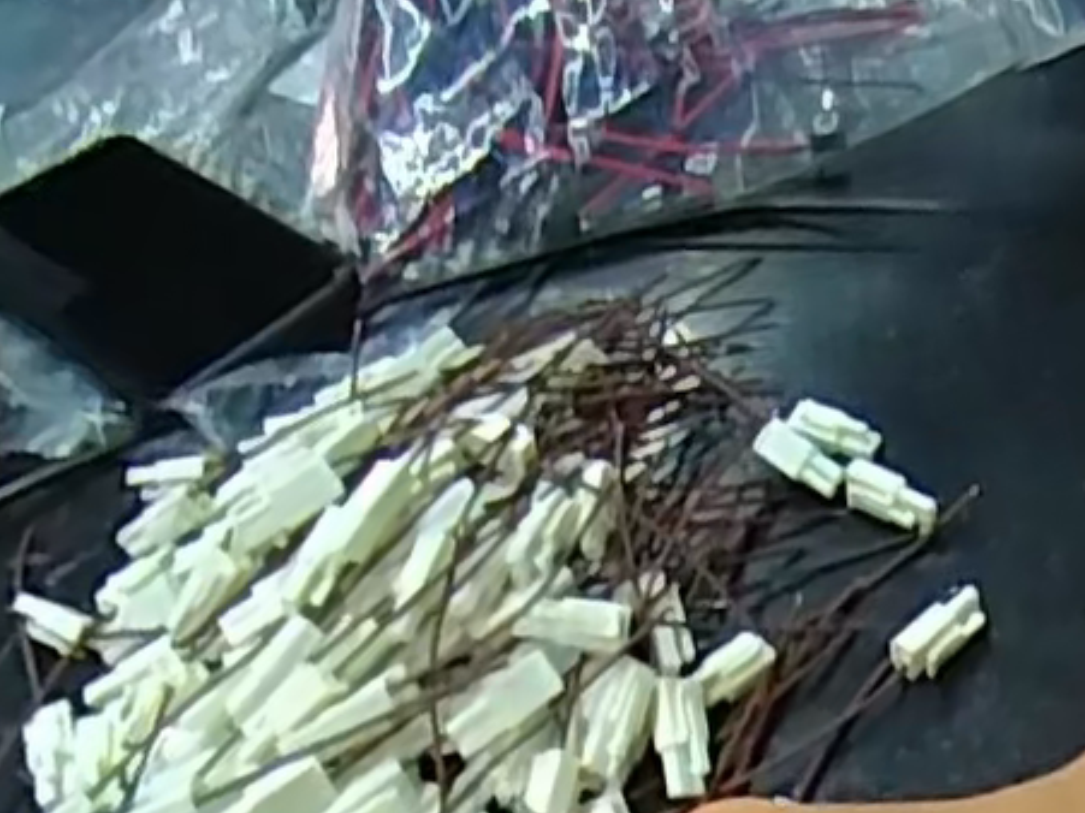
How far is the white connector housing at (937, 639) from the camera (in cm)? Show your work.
Edges: (894, 670), (980, 594)
Real size ≈ 2.7 cm
Size in pixels = √((980 - 894)² + (670 - 594)²) = 115 px
Focal length ≈ 1470 px
Depth = focal length · real size / size in pixels = 1470 · 2.7 / 115 = 34.5 cm
